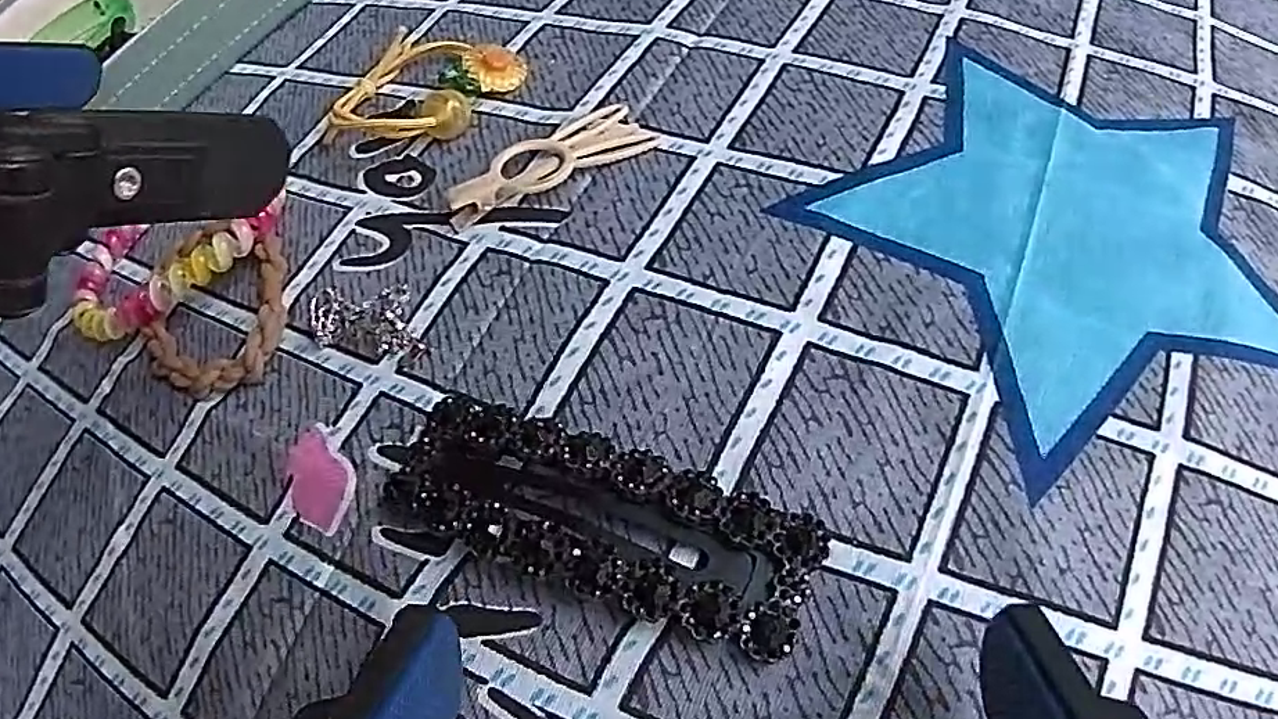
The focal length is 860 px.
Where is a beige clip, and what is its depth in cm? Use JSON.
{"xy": [605, 137], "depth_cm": 20.6}
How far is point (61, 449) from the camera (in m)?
0.172
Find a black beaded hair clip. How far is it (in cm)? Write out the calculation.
Location: (582, 513)
Opposite edges: (576, 591), (629, 449)
Apparent size = √((629 - 576)² + (591 - 449)²) = 152 px
Real size ≈ 2.7 cm
Distance from the camera = focal length · real size / apparent size = 860 · 2.7 / 152 = 15.3 cm
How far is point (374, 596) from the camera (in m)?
0.146
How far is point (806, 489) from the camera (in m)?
0.153
